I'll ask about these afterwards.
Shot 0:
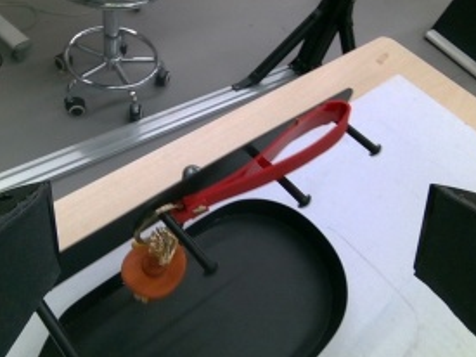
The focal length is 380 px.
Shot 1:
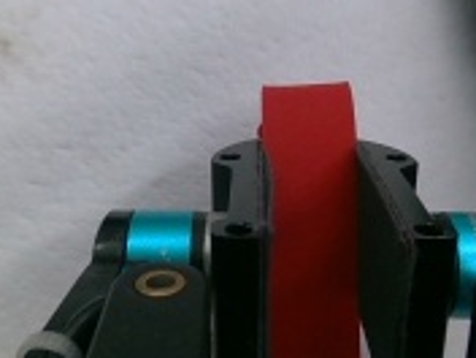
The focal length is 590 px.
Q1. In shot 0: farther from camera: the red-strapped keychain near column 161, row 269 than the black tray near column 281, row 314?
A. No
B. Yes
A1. A

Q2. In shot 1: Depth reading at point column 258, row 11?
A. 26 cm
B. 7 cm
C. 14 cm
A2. C

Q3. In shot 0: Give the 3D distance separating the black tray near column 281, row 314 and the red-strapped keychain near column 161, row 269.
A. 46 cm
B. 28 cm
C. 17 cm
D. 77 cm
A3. C

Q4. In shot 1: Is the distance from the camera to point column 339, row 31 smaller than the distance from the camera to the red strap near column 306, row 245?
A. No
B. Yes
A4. A

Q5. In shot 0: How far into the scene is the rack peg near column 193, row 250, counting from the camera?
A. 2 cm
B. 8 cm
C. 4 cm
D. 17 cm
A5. D

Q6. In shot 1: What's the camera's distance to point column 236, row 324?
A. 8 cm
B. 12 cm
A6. A

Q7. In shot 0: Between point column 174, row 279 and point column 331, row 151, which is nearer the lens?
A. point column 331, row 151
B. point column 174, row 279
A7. B

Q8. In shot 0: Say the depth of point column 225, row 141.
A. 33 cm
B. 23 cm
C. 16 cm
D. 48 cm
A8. D

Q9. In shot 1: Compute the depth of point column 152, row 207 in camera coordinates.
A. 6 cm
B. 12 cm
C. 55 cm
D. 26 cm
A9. B

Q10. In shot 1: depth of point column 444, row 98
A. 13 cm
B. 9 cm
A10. A

